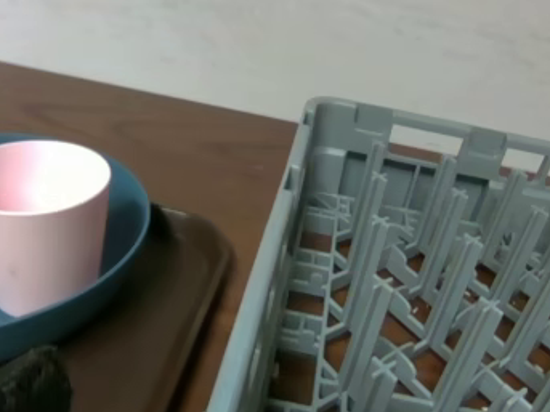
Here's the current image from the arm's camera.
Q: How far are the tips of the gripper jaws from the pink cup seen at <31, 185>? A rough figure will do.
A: 27 cm
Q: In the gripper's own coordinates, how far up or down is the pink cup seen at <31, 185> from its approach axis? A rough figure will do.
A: 5 cm down
